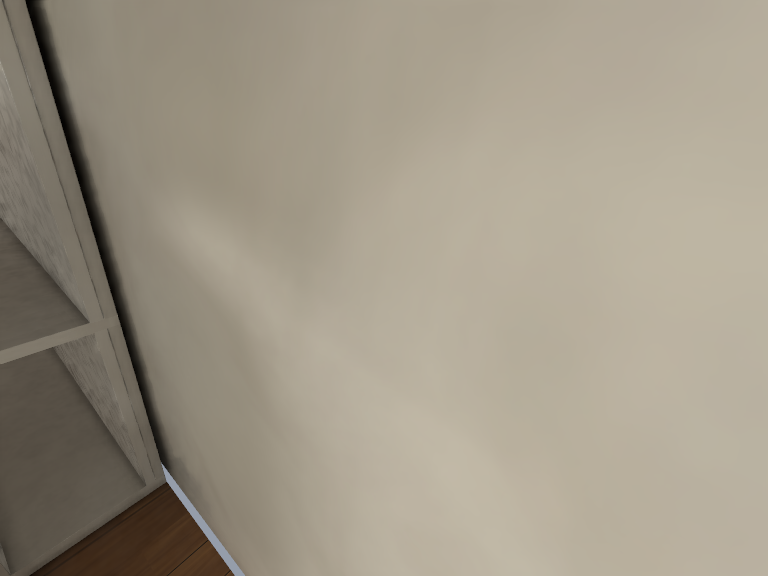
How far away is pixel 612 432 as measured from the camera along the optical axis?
23.3cm

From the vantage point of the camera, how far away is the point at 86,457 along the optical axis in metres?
1.259

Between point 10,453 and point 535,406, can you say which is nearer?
point 535,406

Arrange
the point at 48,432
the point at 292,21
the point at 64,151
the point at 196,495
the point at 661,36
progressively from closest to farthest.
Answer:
the point at 661,36
the point at 292,21
the point at 64,151
the point at 196,495
the point at 48,432

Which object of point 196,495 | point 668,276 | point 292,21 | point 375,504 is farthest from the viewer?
point 196,495

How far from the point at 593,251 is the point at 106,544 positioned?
5.185 ft

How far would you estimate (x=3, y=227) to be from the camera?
1254 millimetres

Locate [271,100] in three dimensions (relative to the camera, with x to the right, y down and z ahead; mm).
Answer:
(-110, -184, 332)

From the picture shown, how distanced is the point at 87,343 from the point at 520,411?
122.0cm

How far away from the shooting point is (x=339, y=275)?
35.2 cm

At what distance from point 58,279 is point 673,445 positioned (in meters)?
1.325

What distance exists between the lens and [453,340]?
290 mm

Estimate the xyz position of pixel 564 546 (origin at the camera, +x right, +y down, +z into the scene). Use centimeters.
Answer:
(15.3, 21.9, 28.7)

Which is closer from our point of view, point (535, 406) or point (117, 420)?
point (535, 406)

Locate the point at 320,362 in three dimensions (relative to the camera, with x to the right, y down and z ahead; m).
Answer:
(-0.080, 0.093, 0.425)

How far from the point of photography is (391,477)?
1.345 ft

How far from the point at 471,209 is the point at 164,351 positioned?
85.8 cm

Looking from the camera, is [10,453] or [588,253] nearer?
[588,253]

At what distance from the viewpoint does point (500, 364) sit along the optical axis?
270 mm

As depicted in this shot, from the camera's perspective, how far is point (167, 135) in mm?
479

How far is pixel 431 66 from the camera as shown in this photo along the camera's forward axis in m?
0.229

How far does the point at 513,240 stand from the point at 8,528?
5.496 ft

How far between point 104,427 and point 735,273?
186.5 centimetres
